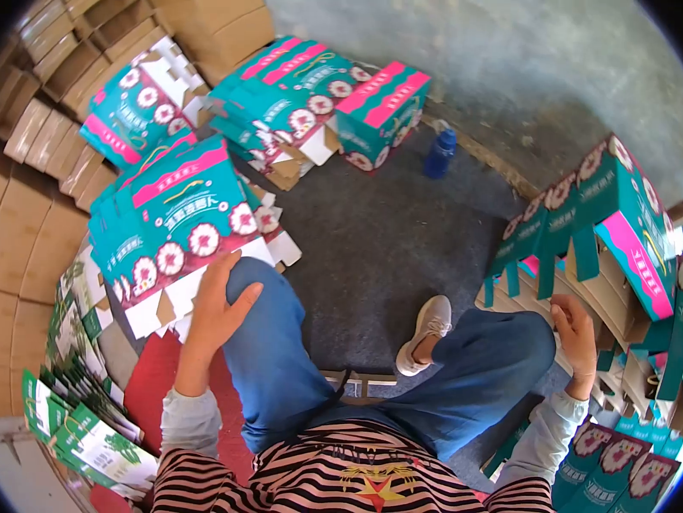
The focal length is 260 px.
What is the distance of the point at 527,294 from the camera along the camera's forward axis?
514 mm

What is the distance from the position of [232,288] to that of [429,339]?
1.691ft

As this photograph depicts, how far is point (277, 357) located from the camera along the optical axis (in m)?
0.347

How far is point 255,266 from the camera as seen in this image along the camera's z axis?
36.8cm

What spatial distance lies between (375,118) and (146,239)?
71.4 cm

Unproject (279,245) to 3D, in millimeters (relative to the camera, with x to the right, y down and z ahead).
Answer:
(-178, -32, 744)

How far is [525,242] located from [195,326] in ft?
2.442

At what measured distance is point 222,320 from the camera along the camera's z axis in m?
0.296

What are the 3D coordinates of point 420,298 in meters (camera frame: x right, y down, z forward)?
(0.239, 0.124, 0.762)

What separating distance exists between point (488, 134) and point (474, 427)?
920mm

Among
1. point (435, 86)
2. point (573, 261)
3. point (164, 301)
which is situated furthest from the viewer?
point (435, 86)

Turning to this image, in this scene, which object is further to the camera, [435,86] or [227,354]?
[435,86]

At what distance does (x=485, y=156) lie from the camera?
84.7cm

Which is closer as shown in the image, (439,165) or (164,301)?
(164,301)

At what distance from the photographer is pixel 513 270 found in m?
0.585

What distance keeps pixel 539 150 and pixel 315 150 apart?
78.5cm

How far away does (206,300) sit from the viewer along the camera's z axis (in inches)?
12.01

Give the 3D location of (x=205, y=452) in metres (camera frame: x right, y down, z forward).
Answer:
(-0.187, 0.268, 0.250)

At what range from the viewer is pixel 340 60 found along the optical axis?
0.836 metres

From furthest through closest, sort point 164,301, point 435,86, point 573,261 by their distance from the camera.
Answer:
point 435,86
point 164,301
point 573,261

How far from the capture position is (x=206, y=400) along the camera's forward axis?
0.281 metres

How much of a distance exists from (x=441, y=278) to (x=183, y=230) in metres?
0.778
